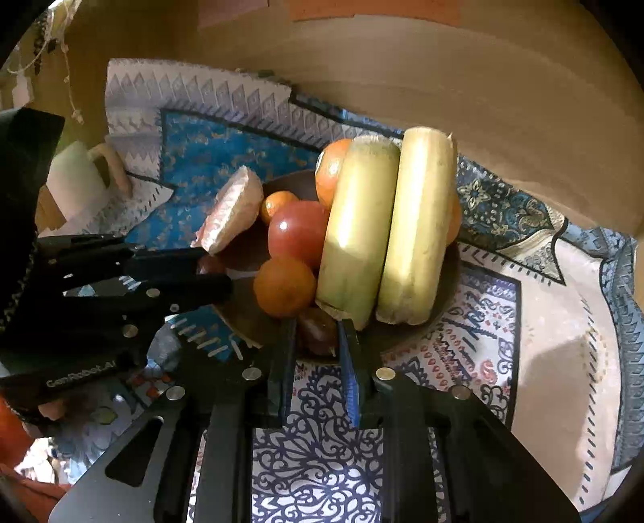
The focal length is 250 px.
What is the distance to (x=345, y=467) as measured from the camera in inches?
3.73

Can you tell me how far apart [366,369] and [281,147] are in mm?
246

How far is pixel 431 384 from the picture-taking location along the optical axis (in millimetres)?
120

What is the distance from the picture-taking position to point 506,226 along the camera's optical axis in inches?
8.57

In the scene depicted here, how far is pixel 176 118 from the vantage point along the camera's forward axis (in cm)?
21.1

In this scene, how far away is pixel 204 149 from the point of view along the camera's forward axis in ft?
0.81

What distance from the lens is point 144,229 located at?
0.24 meters

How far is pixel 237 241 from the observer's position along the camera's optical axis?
0.631 feet

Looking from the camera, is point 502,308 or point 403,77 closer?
point 502,308

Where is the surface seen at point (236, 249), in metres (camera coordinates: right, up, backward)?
(-0.061, 0.013, -0.188)

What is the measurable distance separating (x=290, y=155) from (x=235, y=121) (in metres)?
0.07

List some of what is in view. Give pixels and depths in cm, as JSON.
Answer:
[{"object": "wooden handle", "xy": [118, 171], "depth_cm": 25.3}, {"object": "dark brown plate", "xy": [447, 282], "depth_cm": 14.8}, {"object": "pomelo wedge", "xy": [234, 209], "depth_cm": 16.8}, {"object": "red apple", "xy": [299, 233], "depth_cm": 15.3}, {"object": "dark red-brown fruit", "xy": [316, 330], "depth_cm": 11.9}]

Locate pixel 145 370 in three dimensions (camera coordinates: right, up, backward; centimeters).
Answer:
(-11.7, -7.2, -13.1)

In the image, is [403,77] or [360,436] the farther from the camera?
[403,77]

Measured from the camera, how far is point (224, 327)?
156 millimetres

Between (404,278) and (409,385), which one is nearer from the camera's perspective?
(409,385)

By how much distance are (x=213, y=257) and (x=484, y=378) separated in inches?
7.90

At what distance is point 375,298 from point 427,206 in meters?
0.06
